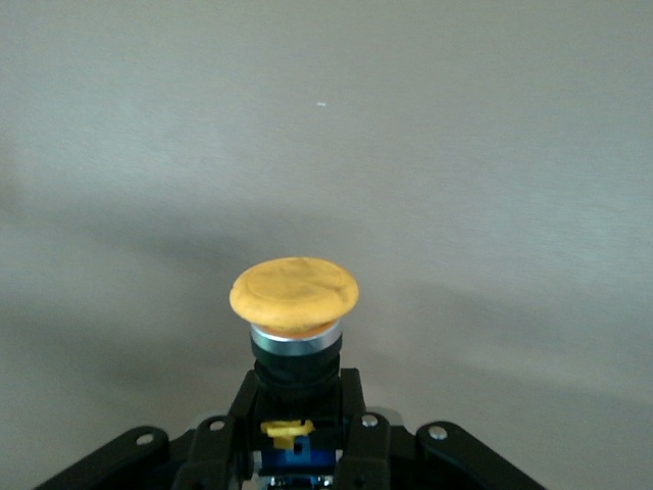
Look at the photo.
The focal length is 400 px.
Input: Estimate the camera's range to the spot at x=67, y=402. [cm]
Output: 27.9
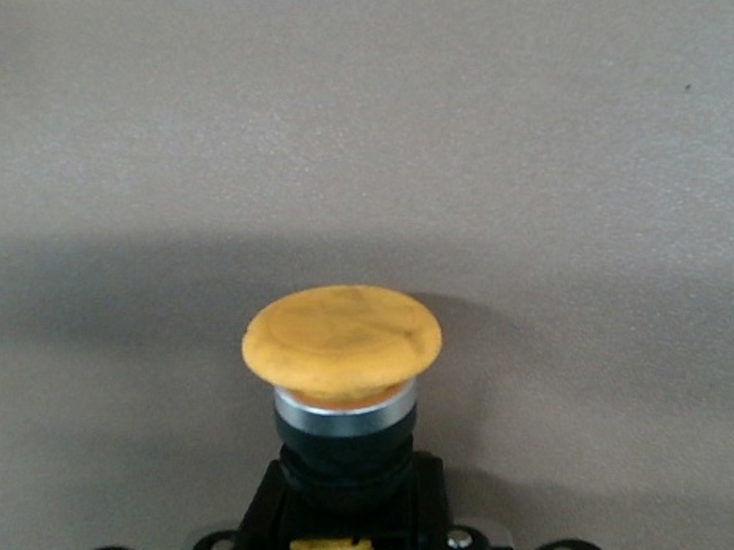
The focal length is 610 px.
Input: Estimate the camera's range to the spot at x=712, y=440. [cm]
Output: 14.2
